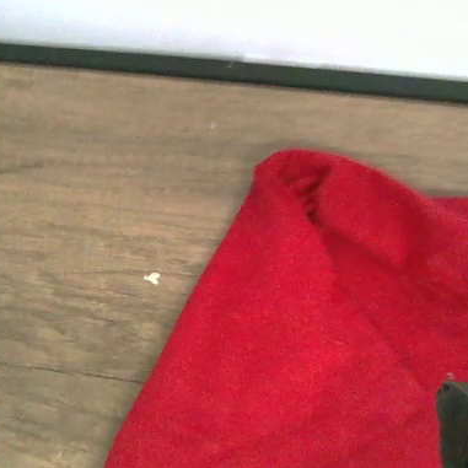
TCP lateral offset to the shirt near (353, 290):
9.4cm right
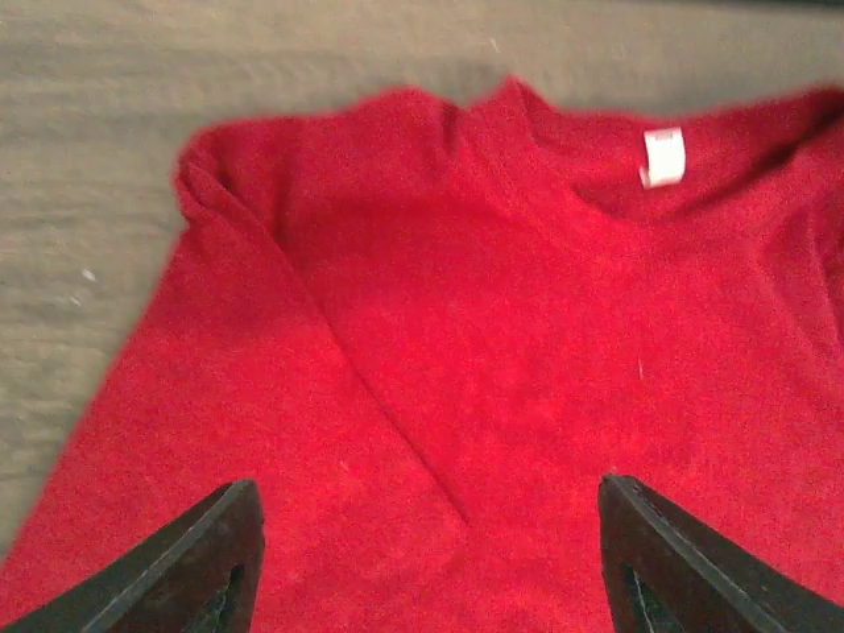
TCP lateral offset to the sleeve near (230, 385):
7.9cm left
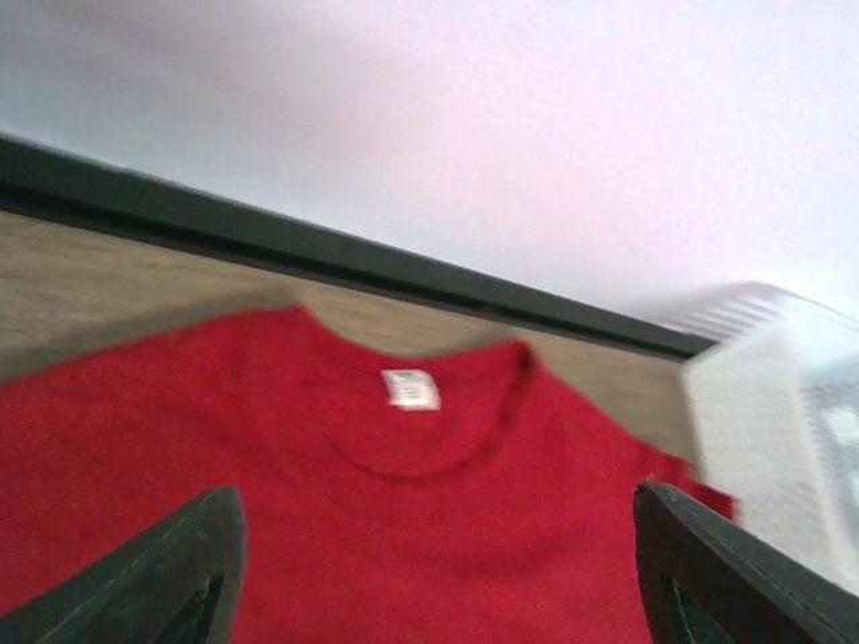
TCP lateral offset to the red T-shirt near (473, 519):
2.0cm right
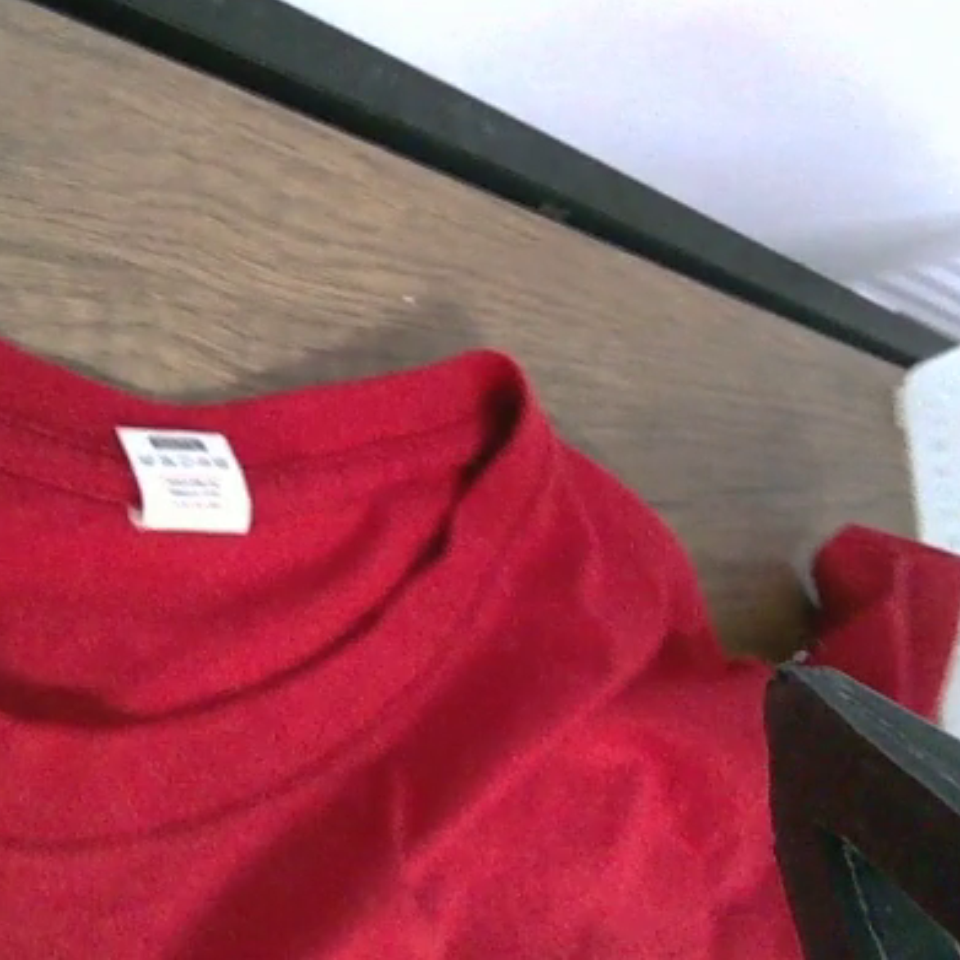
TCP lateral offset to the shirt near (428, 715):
1.7cm right
